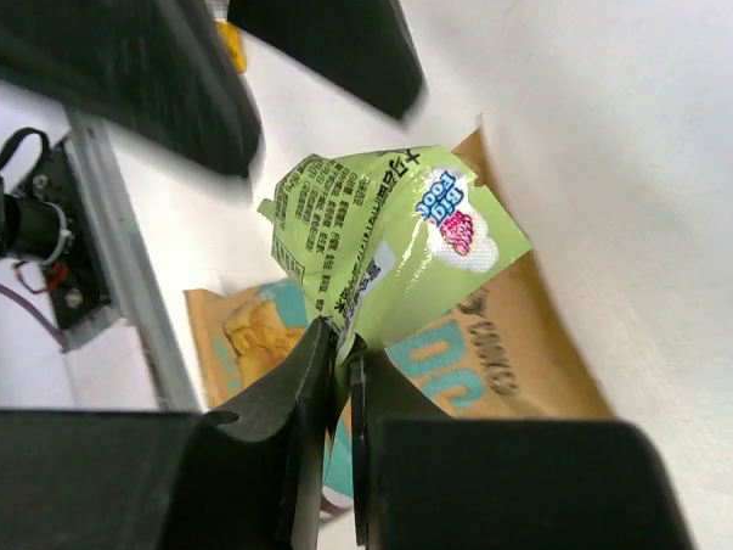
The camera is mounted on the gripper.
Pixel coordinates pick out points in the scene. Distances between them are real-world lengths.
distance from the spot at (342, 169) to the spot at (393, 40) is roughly 5 cm
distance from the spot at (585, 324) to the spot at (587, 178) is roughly 10 cm
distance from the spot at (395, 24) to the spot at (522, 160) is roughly 22 cm
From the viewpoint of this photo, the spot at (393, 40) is 14 cm away.
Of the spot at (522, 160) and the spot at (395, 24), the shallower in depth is the spot at (395, 24).
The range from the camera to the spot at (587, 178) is 31 cm.
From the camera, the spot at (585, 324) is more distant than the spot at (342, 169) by 18 cm.
